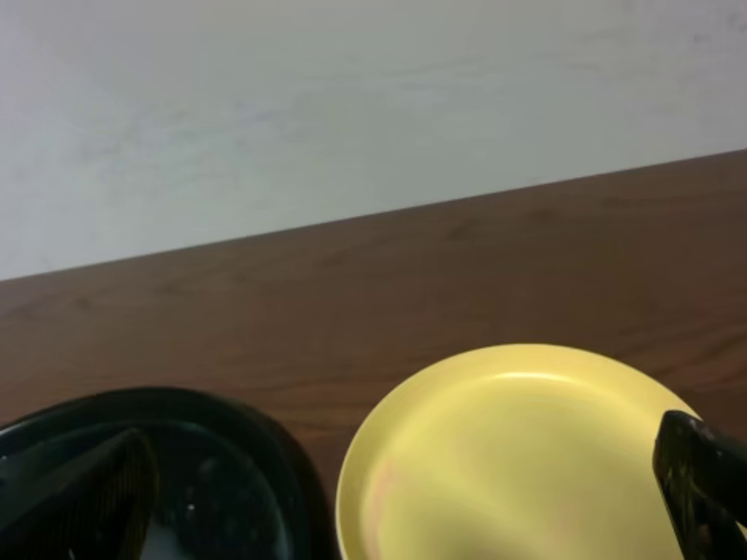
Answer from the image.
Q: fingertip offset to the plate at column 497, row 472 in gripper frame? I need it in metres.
0.058 m right, 0.141 m down, 0.136 m forward
